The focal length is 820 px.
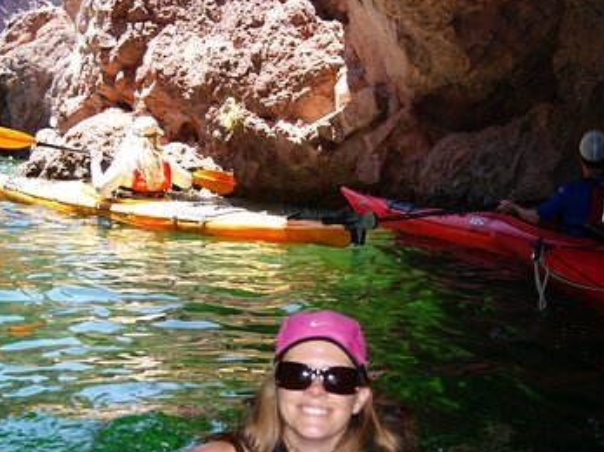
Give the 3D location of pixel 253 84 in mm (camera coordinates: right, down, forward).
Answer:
(-773, -2214, 13028)

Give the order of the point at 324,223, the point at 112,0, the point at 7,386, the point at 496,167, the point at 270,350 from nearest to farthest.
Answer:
the point at 7,386 < the point at 270,350 < the point at 324,223 < the point at 496,167 < the point at 112,0

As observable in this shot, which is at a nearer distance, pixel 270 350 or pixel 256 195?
pixel 270 350

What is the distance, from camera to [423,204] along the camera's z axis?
1156 centimetres

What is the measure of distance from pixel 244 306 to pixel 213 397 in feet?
6.10

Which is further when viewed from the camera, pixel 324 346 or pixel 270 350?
pixel 270 350

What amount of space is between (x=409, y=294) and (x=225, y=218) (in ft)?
9.11

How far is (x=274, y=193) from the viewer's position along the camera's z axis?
13100 mm

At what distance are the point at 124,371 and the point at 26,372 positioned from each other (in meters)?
0.49

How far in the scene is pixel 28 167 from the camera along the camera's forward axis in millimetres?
16091

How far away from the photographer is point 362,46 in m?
11.8

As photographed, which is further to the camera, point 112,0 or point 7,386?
point 112,0

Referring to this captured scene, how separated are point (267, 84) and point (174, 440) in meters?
9.89

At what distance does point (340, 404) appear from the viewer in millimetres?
2412

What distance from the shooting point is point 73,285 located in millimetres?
6073

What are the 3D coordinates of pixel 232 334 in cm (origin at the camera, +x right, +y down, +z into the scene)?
(-43, 68, 505)

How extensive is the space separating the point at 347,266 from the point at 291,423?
17.3 feet

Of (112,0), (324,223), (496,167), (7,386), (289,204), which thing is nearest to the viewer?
(7,386)

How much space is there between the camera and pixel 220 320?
536 cm

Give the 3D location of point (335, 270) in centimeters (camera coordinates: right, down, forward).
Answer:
(30, 41, 748)

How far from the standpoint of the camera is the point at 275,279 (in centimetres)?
686

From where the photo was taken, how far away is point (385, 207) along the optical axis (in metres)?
9.30

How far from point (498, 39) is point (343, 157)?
3.00 m
